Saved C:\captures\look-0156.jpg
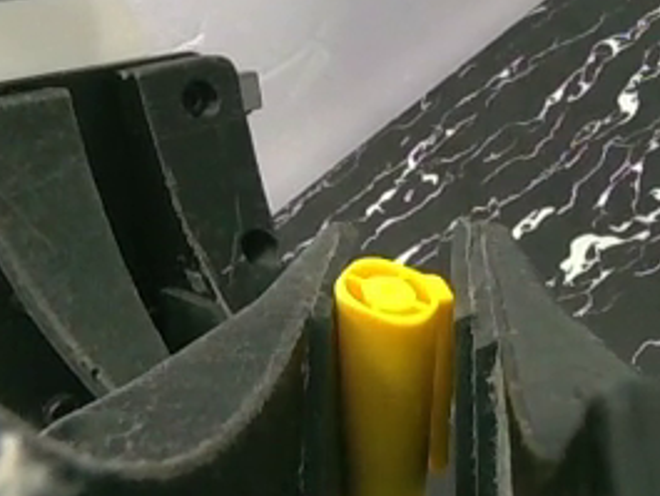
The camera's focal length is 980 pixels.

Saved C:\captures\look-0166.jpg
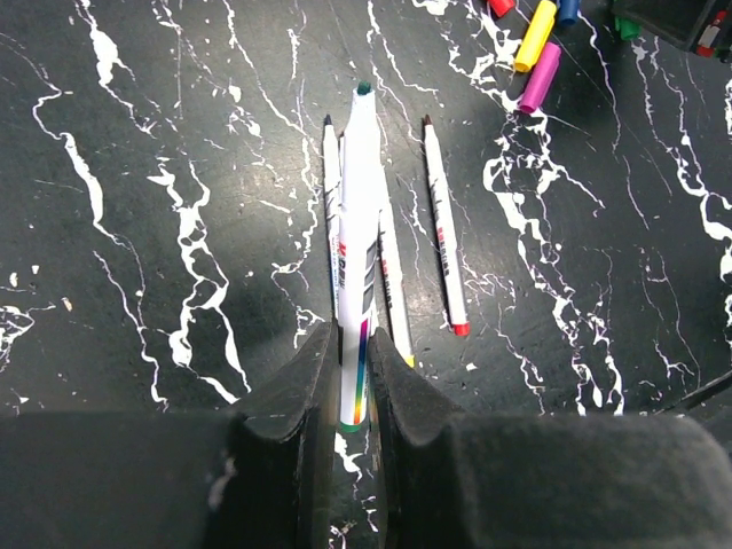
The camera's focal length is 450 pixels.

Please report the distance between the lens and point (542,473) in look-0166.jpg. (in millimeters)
32

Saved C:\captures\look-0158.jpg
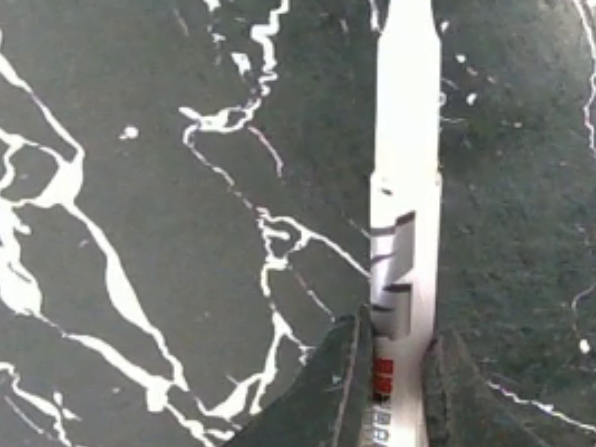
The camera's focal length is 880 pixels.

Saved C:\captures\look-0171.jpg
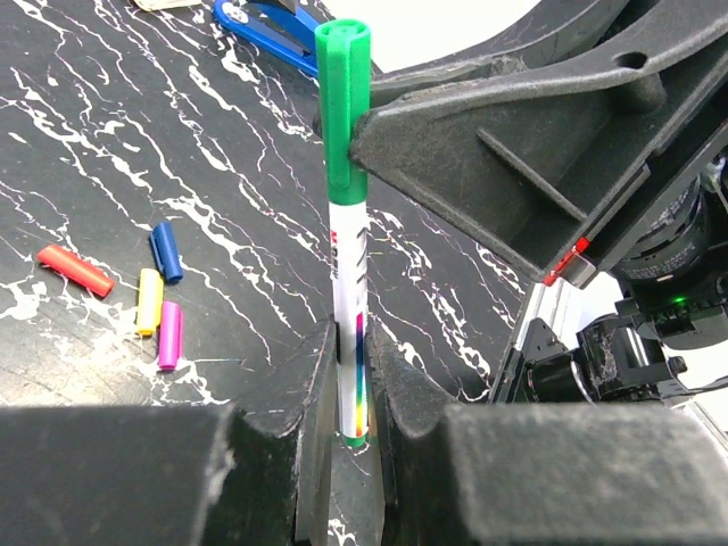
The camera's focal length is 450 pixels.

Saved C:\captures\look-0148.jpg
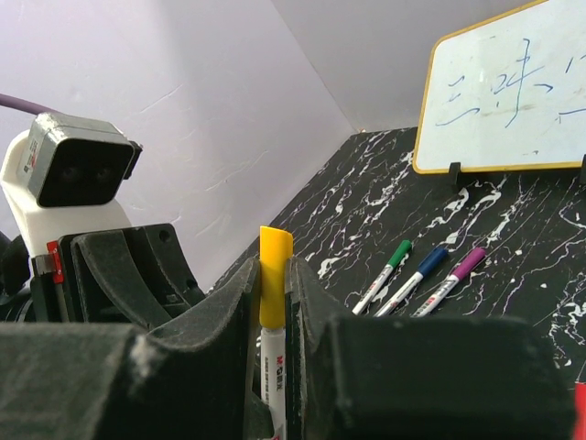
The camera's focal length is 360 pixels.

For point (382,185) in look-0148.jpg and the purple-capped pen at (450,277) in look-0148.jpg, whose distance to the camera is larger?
point (382,185) in look-0148.jpg

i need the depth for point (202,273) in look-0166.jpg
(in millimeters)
251

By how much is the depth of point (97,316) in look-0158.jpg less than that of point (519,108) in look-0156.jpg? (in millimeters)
485

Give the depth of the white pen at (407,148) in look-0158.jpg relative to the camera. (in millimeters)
122

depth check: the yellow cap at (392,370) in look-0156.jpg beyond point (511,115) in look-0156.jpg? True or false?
False.

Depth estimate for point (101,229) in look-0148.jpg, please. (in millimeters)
194

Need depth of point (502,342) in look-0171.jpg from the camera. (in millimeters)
500

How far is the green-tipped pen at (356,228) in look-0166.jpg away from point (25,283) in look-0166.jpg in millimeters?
217

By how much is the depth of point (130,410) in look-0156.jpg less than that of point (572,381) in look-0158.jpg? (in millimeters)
136

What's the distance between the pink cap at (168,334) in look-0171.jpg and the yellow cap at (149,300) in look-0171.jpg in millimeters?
25

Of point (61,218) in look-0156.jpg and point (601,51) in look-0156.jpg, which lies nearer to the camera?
point (61,218) in look-0156.jpg

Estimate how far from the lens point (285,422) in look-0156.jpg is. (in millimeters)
77

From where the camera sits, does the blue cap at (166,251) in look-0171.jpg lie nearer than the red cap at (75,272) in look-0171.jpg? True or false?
False.

